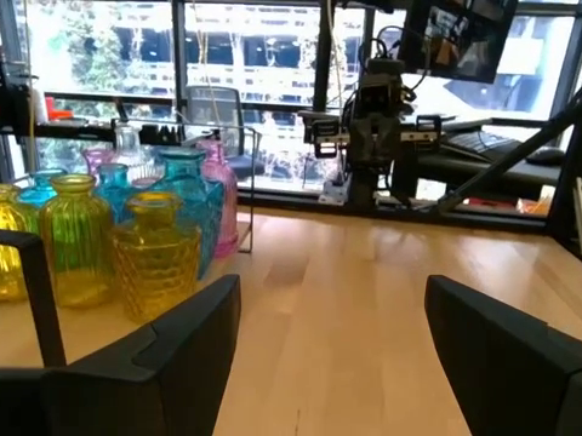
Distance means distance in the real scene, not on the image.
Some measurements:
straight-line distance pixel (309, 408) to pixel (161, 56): 336.2 centimetres.
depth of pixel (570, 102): 64.6 centimetres.
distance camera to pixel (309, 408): 30.5 centimetres.
